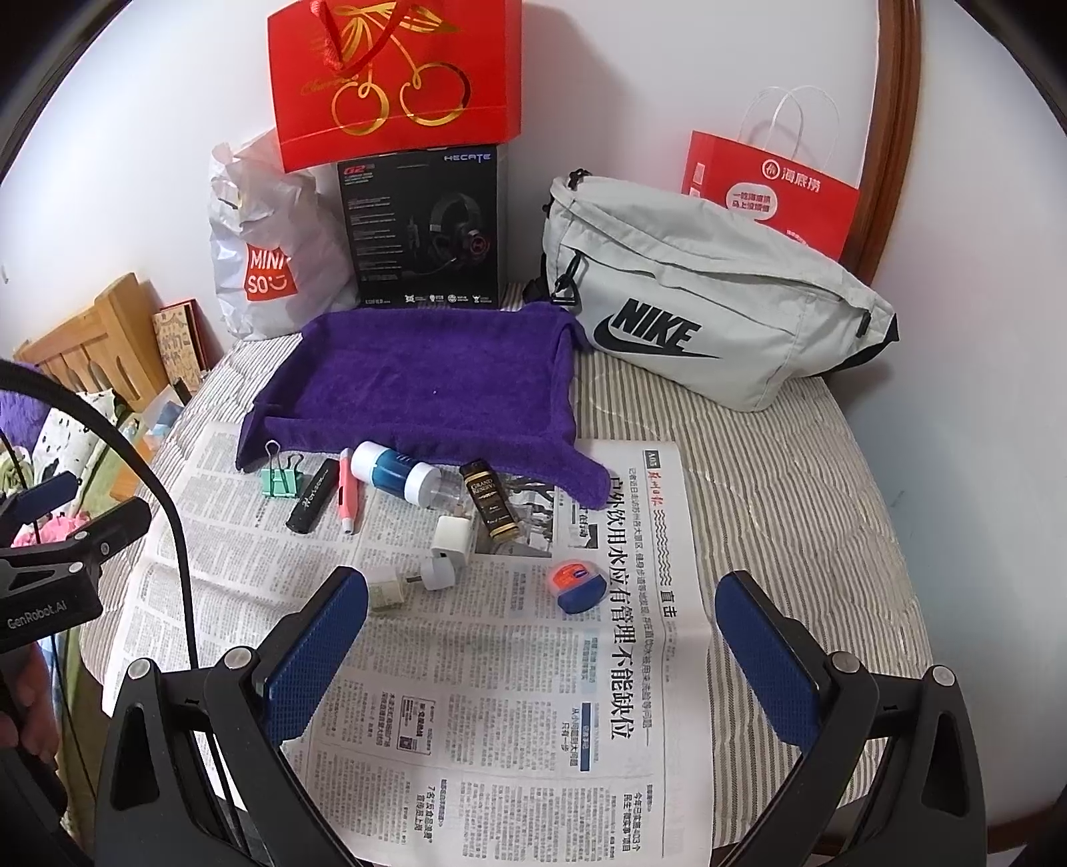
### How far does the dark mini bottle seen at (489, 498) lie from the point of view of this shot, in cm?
Looks like 33.3 centimetres.

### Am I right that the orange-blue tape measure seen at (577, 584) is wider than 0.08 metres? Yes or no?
no

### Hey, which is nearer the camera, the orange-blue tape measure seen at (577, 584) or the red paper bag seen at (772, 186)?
The orange-blue tape measure is closer to the camera.

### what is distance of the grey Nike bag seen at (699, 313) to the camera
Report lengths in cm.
About 37.7 centimetres from the camera.

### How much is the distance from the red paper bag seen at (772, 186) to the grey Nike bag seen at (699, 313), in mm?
The distance is about 230 millimetres.

